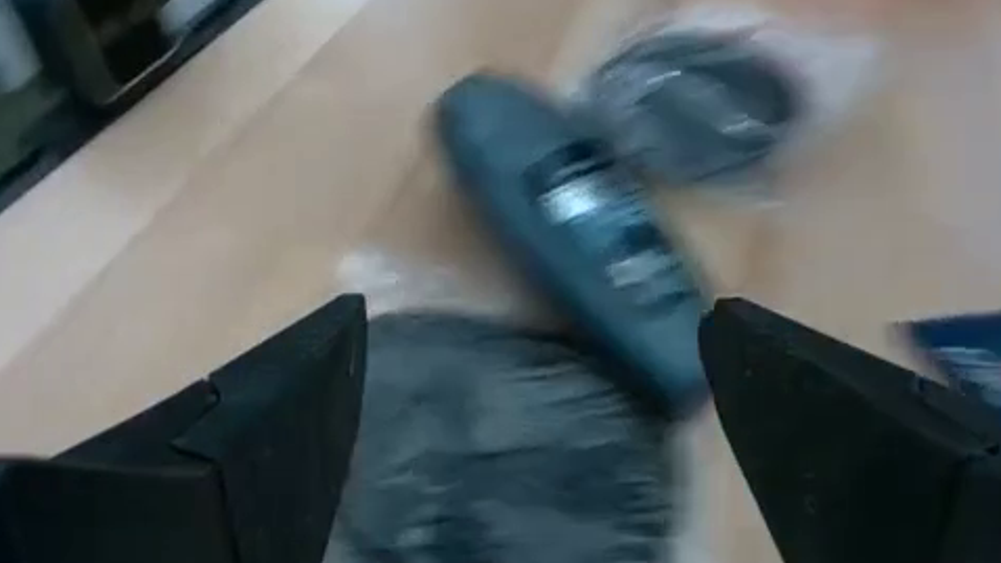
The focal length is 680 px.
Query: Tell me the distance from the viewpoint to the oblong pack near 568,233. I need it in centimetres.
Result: 17.1 cm
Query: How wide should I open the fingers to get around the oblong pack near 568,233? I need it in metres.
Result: 0.037 m
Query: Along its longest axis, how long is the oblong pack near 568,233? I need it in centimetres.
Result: 11.0 cm
